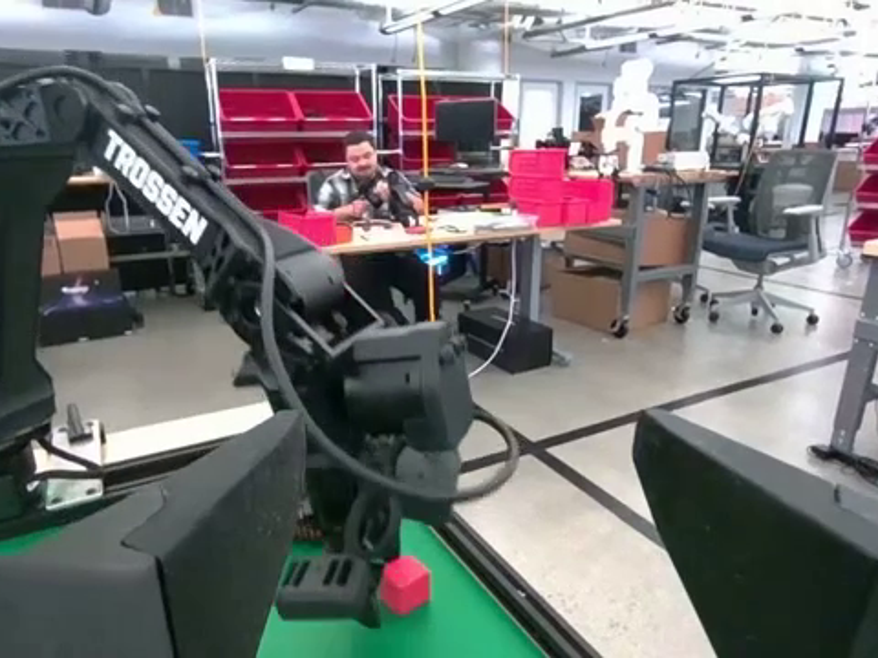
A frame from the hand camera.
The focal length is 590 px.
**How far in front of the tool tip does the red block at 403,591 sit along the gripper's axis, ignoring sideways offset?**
~25.6 centimeters

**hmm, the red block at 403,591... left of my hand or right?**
Left

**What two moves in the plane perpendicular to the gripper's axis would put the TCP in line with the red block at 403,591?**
Left by 1.9 centimeters / down by 28.9 centimeters

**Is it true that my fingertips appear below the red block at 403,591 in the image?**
No

